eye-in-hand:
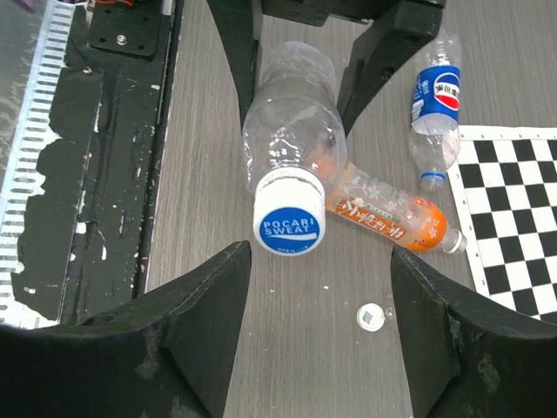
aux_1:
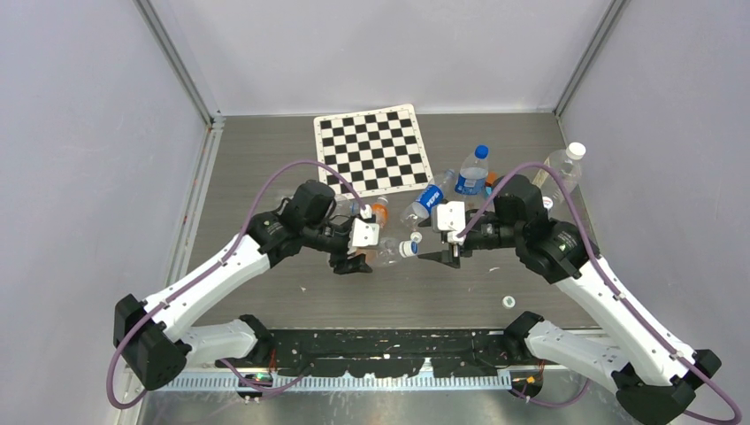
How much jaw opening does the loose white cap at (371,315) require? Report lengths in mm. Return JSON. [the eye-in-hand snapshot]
{"estimate_mm": 34}
